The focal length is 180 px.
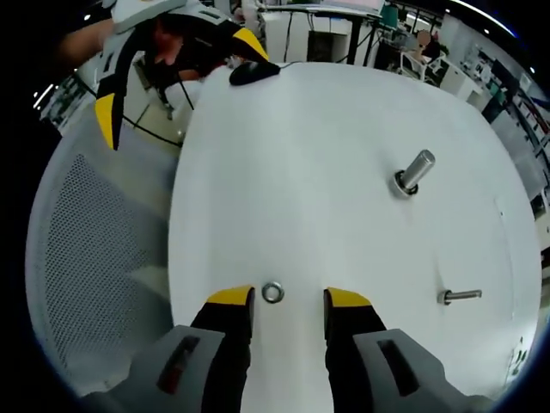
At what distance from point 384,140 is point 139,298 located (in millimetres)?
359

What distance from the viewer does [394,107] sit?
0.852 ft

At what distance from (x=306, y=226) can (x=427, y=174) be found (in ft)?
0.650

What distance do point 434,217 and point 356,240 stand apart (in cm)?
12.1

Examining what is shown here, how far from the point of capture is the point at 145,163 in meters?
0.176

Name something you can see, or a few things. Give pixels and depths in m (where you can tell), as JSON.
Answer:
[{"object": "large bolt", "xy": [412, 175], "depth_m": 0.152}, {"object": "small bolt", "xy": [460, 297]}]

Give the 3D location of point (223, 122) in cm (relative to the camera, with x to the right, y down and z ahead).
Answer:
(-8.8, -13.2, 24.1)

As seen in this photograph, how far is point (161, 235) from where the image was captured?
0.178m

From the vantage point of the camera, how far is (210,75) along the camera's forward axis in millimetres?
332

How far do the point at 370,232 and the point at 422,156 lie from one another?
0.093 metres

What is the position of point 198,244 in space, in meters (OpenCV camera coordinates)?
(-0.083, 0.033, 0.166)

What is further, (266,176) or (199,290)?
(266,176)

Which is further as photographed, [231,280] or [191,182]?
[191,182]

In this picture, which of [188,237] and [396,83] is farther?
[396,83]

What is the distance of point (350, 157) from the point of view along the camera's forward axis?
0.675ft

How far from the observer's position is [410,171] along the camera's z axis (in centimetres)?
15.2

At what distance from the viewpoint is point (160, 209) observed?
18.5 cm

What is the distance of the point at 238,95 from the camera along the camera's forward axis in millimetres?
274
